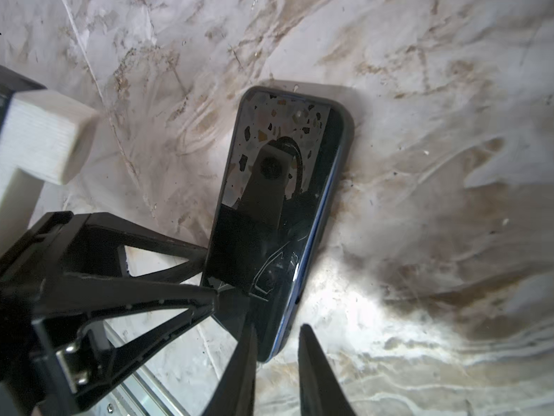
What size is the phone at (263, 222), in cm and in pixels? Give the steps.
True size ≈ 14.5 cm
Endpoints: (230, 332), (303, 95)
Size in the image = sqrt((303 - 230)^2 + (332 - 95)^2) = 248 px
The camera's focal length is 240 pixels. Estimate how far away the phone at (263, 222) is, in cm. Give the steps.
Distance = focal length * true size / size in the image = 240 * 14.5 / 248 = 14.0 cm
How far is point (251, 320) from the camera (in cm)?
14.9
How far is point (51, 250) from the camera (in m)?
0.12
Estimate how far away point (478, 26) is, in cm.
9.7
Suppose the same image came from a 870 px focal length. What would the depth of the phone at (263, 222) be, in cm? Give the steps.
Distance = focal length * true size / size in the image = 870 * 14.5 / 248 = 50.9 cm
